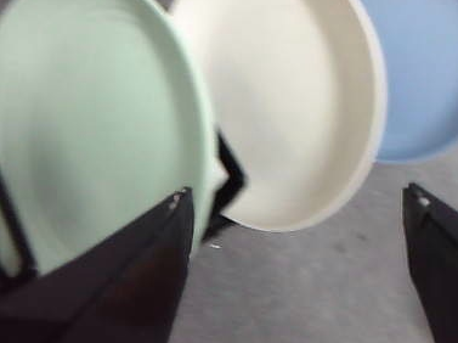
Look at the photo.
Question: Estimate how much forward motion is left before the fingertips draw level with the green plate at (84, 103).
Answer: Still 0.210 meters.

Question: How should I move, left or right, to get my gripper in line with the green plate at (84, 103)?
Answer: It's left for the green plate at (84, 103).

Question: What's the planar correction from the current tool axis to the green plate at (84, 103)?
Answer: Go 0.136 meters left and 0.057 meters down.

